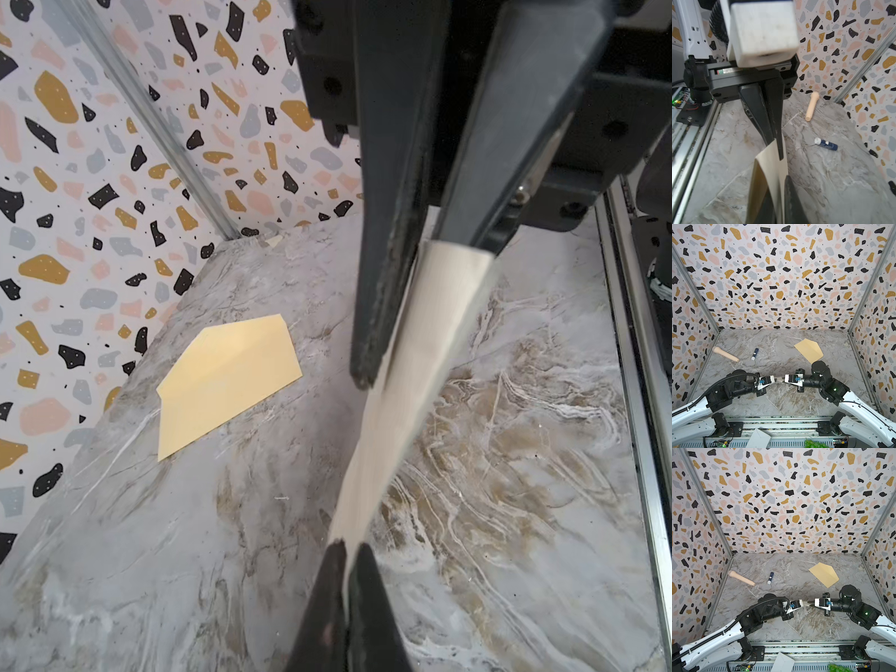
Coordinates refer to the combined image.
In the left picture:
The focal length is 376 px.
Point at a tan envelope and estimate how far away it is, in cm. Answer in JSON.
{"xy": [223, 378], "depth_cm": 54.3}
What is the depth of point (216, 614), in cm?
34.5
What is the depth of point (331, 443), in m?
0.408
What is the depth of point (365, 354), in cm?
8.2
